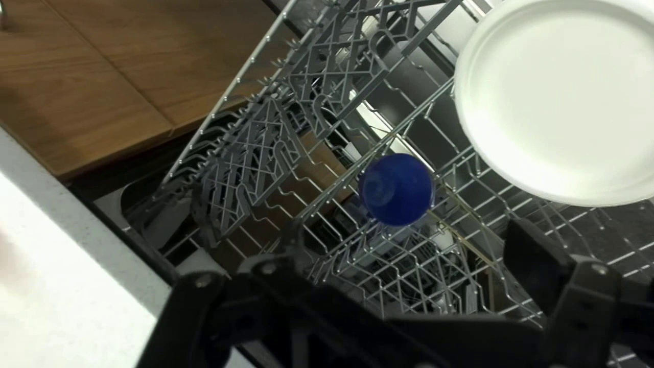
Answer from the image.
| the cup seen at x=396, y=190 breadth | 7.9 cm. |
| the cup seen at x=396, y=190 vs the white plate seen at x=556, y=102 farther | The cup. |
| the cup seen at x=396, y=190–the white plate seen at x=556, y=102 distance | 16.9 cm. |
